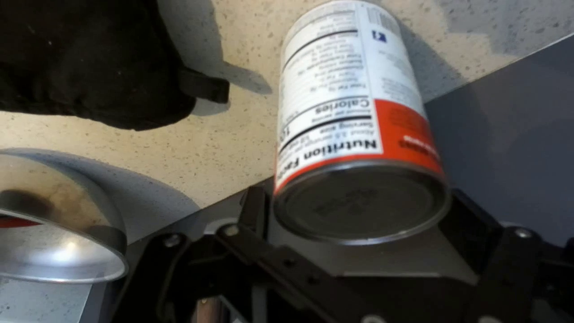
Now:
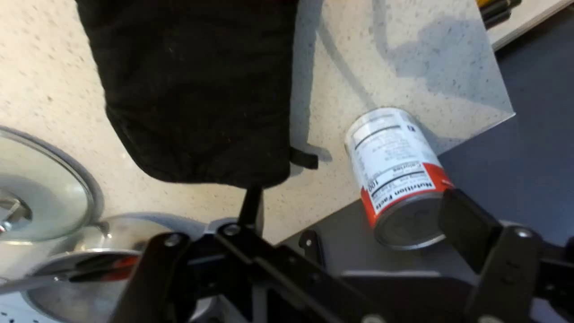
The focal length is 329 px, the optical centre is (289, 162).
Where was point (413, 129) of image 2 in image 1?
[383, 38]
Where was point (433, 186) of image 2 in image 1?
[379, 149]
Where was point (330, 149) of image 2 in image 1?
[264, 73]
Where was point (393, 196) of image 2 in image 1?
[301, 161]
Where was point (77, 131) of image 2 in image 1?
out of view
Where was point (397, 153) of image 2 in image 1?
[333, 79]
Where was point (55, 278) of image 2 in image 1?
out of view
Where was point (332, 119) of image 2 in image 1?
[257, 19]
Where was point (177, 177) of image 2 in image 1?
[6, 104]
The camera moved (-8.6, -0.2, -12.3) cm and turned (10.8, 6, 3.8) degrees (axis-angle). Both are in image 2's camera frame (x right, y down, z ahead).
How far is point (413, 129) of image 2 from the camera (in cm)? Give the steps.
In image 1: (383, 38)
Lens distortion: small
With the camera's turn undone = (383, 38) rotated by (-10.8, -6, -3.8) degrees = (337, 102)
Parallax in x = 337 − 413 = -76 px
Pixels from centre = 337 − 289 = 48 px
Depth = (focal length × move right − pixels from centre × move ahead) ÷ parallax = (329 × (-8.6) − 48 × (-12.3)) ÷ (-76) = (-2829.4 − (-590.4)) ÷ (-76) = -2239 ÷ (-76) = 29.5 cm
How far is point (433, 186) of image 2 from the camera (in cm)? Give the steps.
In image 1: (379, 149)
Lens distortion: small
With the camera's turn undone = (379, 149) rotated by (-10.8, -6, -3.8) degrees = (344, 206)
Parallax in x = 344 − 433 = -89 px
Pixels from centre = 344 − 289 = 55 px
Depth = (focal length × move right − pixels from centre × move ahead) ÷ parallax = (329 × (-8.6) − 55 × (-12.3)) ÷ (-89) = (-2829.4 − (-676.5)) ÷ (-89) = -2152.9 ÷ (-89) = 24.2 cm
